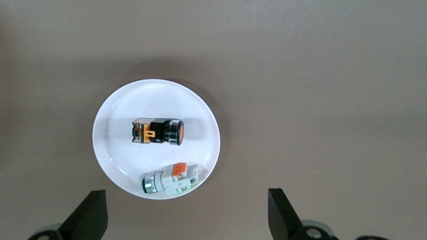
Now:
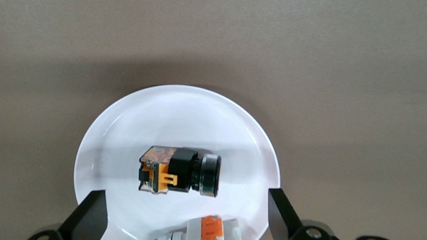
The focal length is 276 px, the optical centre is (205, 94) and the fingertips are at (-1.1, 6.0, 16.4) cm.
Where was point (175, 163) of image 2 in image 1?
[154, 125]
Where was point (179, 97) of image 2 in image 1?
[157, 86]
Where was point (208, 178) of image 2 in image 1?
[173, 133]
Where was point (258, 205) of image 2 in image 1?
[209, 155]
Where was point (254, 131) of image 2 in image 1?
[205, 109]
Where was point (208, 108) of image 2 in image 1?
[176, 94]
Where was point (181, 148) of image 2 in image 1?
[158, 118]
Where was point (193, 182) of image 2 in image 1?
[165, 136]
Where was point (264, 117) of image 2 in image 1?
[212, 99]
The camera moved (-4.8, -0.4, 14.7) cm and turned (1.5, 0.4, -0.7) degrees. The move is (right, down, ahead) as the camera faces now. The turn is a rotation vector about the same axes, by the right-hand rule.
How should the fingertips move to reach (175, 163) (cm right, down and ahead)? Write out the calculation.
Match in image 1: (154, 125)
Lens distortion: small
Without the rotation = (154, 125) rotated by (-1.5, -0.4, 0.7) degrees = (151, 132)
Shift in y = 132 − 163 = -31 px
Pixels from centre = 132 − 94 = 38 px
Depth = (focal length × move down − pixels from centre × move ahead) / shift = (276 × (-0.4) − 38 × 14.7) / (-31) = (-110.4 − 558.6) / (-31) = -669 / (-31) = 21.6 cm
Right of the camera = (x − centre x) × depth / focal length = (175 − 205) × 21.6 / 276 = -2.3 cm
Down from the camera = (y − centre y) × depth / focal length = (163 − 94) × 21.6 / 276 = 5.4 cm
Offset = (right, down, depth) − fingertips = (-2.3, 5.4, 21.6) − (-1.1, 6.0, 16.4) = (-1.2, -0.6, 5.2) cm
Would closing now pinch that exact spot? no
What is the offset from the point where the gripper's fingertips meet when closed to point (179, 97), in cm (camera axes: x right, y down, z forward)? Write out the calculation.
Match in image 1: (157, 86)
Lens distortion: small
Without the rotation = (157, 86) rotated by (-1.5, -0.4, 0.7) degrees = (155, 93)
Shift in x = 155 − 179 = -24 px
Pixels from centre = 155 − 205 = -50 px
Depth = (focal length × move right − pixels from centre × move ahead) / shift = (276 × (-4.8) − (-50) × 14.7) / (-24) = (-1324.8 − (-735)) / (-24) = -589.8 / (-24) = 24.6 cm
Right of the camera = (x − centre x) × depth / focal length = (179 − 205) × 24.6 / 276 = -2.3 cm
Down from the camera = (y − centre y) × depth / focal length = (97 − 94) × 24.6 / 276 = 0.3 cm
Offset = (right, down, depth) − fingertips = (-2.3, 0.3, 24.6) − (-1.1, 6.0, 16.4) = (-1.2, -5.7, 8.2) cm
Would closing now pinch that exact spot? no
